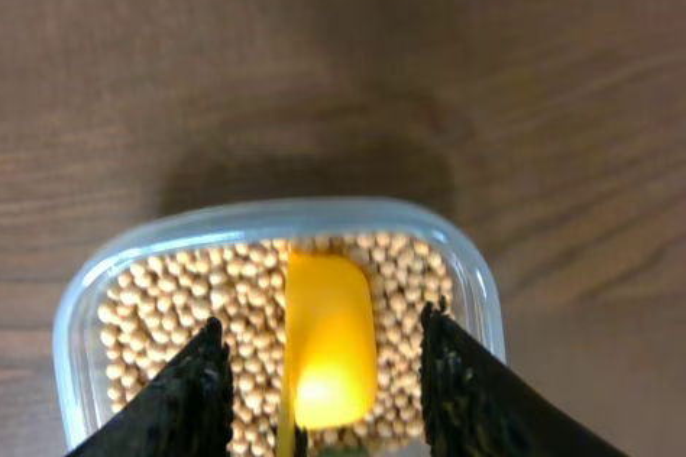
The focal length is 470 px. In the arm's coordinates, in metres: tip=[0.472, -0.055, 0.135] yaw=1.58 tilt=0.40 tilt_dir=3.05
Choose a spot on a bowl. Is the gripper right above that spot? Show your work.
Bowl: at (297, 217)
Where the gripper would land: (303, 282)
Error right in the picture ≈ -0.003 m
Error up in the picture ≈ 0.024 m
Picture right, in the arm's axes = (cos(yaw), sin(yaw)) = (cos(1.58), sin(1.58)) = (-0.009, 1.000)
Picture up, in the arm's axes = (-sin(yaw), cos(yaw)) = (-1.000, -0.009)
Move = error right × picture right + error up × picture up = -0.003 × (-0.009, 1.000) + 0.024 × (-1.000, -0.009) = (-0.024, -0.003) m
Goal = tip + move = (0.472, -0.055) + (-0.024, -0.003) = (0.448, -0.058) m
Length of the move = √((-0.024)² + (-0.003)²) = 0.024 m
Lined up (within 0.02 m)? 0.024 ≥ 0.02, so no
